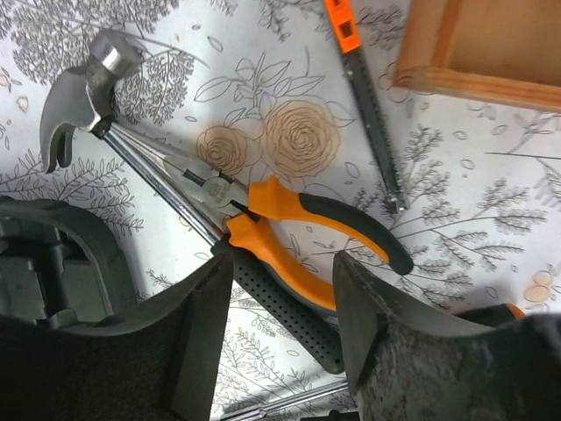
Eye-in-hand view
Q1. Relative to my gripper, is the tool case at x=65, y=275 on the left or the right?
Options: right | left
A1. left

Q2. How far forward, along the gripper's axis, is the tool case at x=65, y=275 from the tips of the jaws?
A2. 0.3 in

